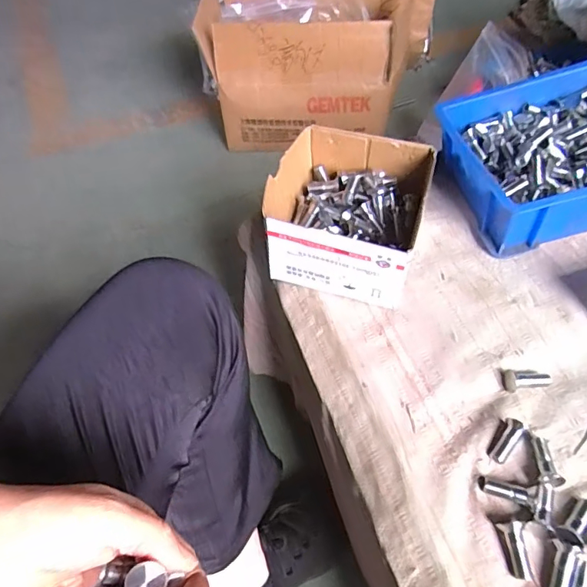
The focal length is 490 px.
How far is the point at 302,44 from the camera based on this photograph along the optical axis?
93.2 centimetres

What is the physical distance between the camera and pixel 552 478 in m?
0.355

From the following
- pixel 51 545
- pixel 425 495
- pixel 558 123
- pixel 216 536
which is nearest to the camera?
pixel 51 545

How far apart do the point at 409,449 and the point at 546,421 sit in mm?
117

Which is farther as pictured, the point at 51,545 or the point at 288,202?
the point at 288,202

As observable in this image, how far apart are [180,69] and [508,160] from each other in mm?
1056

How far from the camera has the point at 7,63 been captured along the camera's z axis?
1442mm

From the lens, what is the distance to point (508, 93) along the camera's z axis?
1.749 feet

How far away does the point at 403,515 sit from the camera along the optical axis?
35.6cm

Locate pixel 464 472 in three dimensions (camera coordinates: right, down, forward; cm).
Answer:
(12.9, 13.6, 37.0)

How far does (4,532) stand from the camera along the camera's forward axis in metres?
0.234

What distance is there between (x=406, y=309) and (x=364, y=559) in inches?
12.00

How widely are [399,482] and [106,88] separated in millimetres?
1358

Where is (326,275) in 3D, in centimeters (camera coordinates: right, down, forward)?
(3.1, -1.7, 45.6)

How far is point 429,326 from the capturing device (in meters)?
0.454

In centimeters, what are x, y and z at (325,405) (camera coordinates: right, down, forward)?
(2.8, 9.8, 42.8)

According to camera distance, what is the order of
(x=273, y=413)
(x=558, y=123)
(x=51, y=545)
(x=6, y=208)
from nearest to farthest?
(x=51, y=545), (x=558, y=123), (x=273, y=413), (x=6, y=208)

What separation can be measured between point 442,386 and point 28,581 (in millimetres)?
317

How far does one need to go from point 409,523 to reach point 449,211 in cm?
33.7

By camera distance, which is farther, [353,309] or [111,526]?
[353,309]

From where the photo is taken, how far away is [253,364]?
28.00 inches

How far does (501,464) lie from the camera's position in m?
0.372

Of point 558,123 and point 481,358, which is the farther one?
point 558,123
